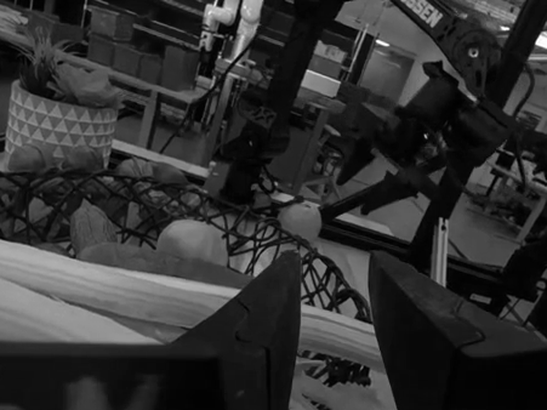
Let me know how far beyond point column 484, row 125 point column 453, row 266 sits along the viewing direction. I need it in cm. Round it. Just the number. 27
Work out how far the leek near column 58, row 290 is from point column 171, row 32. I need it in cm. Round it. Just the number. 420
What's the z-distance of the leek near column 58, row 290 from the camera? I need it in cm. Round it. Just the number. 21
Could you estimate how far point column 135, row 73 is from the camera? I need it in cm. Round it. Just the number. 210
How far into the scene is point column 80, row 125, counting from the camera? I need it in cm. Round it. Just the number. 55
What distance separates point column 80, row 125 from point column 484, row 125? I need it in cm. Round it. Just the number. 53
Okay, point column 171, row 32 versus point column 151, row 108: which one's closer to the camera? point column 151, row 108
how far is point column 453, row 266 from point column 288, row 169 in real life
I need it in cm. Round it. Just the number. 200
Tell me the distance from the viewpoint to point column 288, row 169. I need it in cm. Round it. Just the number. 271
